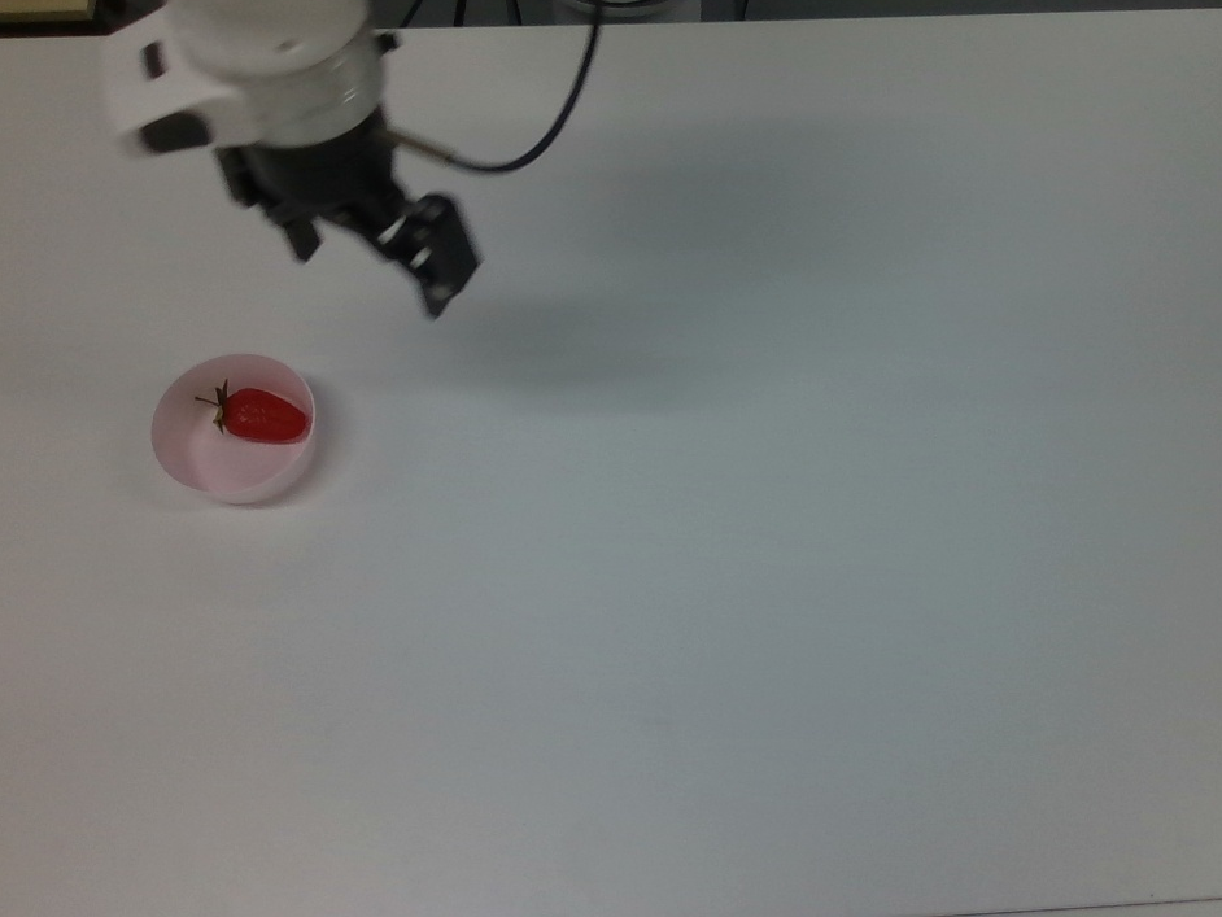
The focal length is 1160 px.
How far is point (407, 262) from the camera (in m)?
0.65
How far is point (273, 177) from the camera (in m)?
0.58
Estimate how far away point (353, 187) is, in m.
0.59
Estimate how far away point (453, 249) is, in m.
0.64
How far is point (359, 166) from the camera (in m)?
0.58
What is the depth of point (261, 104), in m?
0.52
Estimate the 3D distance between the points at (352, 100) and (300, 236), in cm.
18.4
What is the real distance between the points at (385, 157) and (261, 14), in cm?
12.6
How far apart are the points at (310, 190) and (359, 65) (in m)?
0.08
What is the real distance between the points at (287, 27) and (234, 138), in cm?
7.1
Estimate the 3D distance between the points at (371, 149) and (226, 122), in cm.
7.7
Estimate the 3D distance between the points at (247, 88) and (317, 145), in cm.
5.4
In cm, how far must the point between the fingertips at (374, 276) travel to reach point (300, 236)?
4.9
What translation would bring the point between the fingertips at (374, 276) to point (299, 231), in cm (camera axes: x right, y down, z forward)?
-4.0, -2.5, -1.8
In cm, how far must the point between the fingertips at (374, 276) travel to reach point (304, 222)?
5.1
